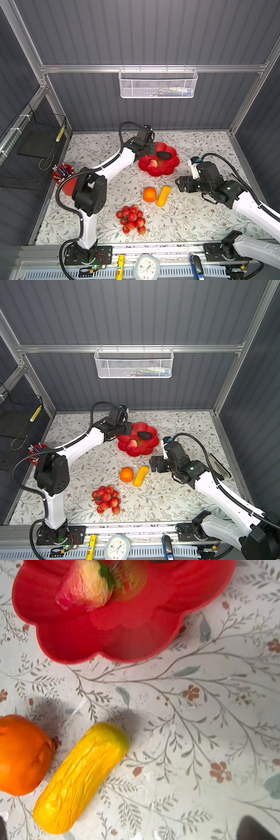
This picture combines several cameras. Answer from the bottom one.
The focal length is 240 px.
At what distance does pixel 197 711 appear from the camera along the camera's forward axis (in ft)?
0.83

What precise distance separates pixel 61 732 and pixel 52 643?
9.7 centimetres

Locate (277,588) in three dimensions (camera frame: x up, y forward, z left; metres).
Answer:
(0.107, 0.257, -0.138)

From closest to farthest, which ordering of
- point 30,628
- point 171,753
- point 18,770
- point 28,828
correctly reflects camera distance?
point 18,770
point 171,753
point 28,828
point 30,628

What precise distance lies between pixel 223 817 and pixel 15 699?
269 mm

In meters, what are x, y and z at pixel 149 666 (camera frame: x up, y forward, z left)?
(0.035, 0.273, -0.009)

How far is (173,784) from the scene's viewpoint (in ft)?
0.80

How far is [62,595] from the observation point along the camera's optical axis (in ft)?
0.89

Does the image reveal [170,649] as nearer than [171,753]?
No

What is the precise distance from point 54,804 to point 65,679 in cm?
13.6

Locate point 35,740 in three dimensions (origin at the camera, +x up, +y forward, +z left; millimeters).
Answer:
(-37, 235, 104)

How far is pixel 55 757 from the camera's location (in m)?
0.28

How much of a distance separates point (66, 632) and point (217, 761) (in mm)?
209

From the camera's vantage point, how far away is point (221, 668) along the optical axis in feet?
0.84

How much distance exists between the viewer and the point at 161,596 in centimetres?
28.4

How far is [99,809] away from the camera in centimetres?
25.7

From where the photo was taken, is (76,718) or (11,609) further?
(11,609)

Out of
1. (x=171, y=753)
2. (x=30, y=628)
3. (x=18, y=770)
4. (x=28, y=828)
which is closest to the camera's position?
(x=18, y=770)

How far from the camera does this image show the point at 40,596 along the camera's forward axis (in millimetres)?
287

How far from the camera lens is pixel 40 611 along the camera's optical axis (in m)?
0.28

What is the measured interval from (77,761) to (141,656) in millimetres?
109

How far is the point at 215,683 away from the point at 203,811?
11.4 centimetres

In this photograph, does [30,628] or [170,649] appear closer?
[170,649]
